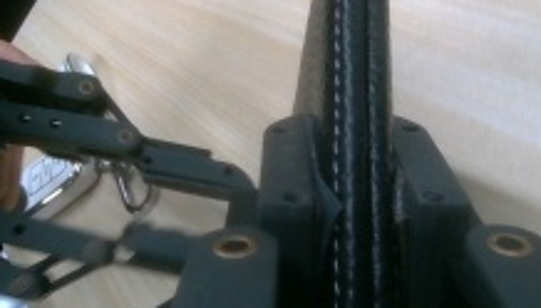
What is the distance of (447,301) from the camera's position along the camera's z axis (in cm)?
7.6

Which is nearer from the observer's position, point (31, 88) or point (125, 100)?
point (31, 88)

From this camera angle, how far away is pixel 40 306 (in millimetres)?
300

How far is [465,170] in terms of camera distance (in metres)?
0.17

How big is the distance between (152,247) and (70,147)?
4.7 cm

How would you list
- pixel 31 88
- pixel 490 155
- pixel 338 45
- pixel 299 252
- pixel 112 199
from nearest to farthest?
pixel 299 252 < pixel 338 45 < pixel 490 155 < pixel 31 88 < pixel 112 199

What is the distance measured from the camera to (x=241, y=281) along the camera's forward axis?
65 mm

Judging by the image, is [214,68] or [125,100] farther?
[125,100]

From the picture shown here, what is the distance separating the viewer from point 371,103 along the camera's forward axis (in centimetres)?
9.3

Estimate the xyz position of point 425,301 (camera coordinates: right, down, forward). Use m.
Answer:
(0.022, 0.021, 0.079)

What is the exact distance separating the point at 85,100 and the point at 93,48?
0.20 metres

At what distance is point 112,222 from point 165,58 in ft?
0.31

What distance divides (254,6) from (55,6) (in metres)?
0.25

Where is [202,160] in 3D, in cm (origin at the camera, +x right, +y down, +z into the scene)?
(-2.3, 0.2, 18.6)

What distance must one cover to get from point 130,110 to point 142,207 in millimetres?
68

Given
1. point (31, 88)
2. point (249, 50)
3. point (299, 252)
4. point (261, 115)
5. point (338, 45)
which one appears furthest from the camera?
point (249, 50)

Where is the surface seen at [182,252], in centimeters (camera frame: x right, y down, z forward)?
(-2.8, 3.1, 17.5)

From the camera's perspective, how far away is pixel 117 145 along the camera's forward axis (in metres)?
0.18

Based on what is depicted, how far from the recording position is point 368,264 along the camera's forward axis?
0.264 feet

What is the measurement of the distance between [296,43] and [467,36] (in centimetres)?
8.0

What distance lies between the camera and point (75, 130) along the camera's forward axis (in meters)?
0.18

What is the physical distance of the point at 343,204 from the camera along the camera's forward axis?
3.36 inches

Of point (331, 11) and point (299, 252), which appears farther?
point (331, 11)
